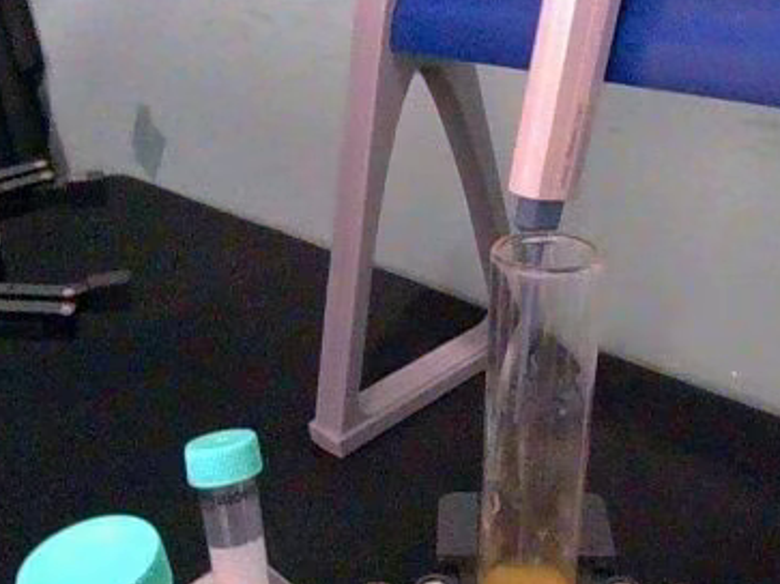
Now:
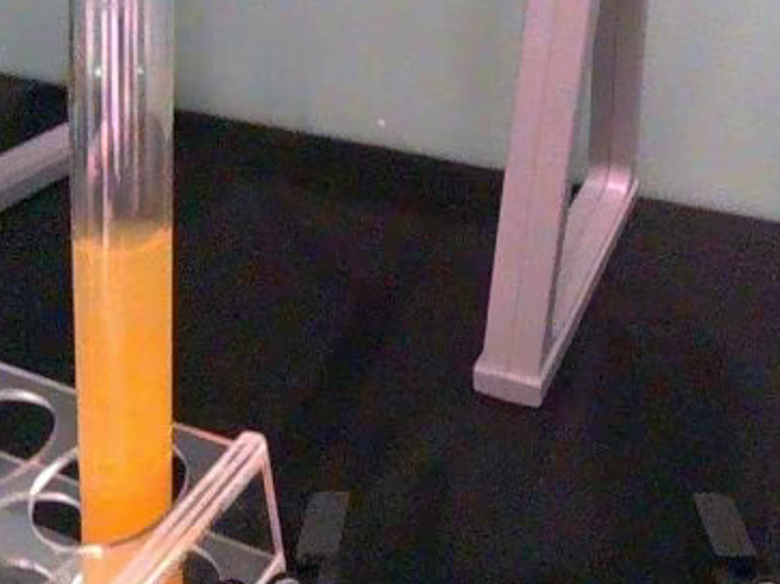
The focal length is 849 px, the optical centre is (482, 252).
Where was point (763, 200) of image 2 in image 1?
out of view
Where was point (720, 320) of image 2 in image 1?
out of view
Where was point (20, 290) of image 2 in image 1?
[403, 520]
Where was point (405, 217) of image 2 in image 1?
[758, 495]
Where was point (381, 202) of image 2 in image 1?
[733, 472]
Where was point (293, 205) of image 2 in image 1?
[646, 461]
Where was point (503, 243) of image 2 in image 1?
out of view
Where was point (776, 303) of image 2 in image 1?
out of view
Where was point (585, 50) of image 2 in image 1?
out of view
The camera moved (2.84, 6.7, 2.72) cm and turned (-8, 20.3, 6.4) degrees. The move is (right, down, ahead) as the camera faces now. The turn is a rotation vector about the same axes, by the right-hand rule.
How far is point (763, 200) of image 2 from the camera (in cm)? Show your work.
Same point in image 1: out of view, so can't triangulate
Estimated depth ~ 42.2 cm
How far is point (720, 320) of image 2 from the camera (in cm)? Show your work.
Same point in image 1: out of view, so can't triangulate
Estimated depth ~ 34.7 cm
